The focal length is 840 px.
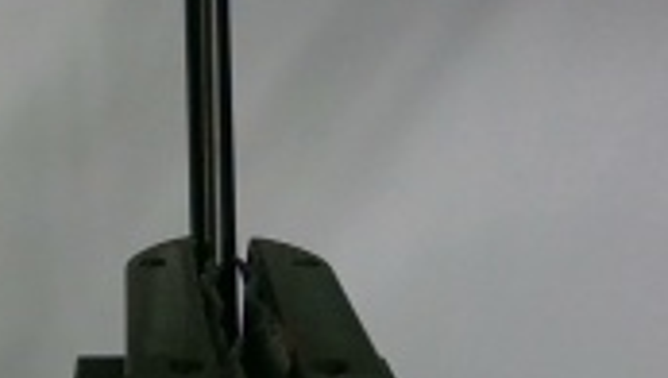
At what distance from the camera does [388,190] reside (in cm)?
23.2

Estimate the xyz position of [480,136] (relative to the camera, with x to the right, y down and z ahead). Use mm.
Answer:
(37, -13, 244)

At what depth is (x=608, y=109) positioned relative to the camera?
0.255 meters

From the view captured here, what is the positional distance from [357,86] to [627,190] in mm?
76

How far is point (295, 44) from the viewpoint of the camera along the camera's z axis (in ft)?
0.804

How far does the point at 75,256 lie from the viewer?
0.208 m

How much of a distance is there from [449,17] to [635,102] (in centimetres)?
5.5

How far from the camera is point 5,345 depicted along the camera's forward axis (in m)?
0.195

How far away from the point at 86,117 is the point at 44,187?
0.023 meters

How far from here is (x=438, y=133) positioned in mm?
242

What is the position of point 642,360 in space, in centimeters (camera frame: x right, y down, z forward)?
(7.5, 4.4, 22.8)

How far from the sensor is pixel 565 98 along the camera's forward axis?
0.834ft

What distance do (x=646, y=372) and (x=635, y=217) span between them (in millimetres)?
41

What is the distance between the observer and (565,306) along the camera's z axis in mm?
229

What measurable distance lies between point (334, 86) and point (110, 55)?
63 mm

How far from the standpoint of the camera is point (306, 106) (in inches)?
9.37

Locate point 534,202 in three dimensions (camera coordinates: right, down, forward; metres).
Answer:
(0.051, 0.004, 0.239)
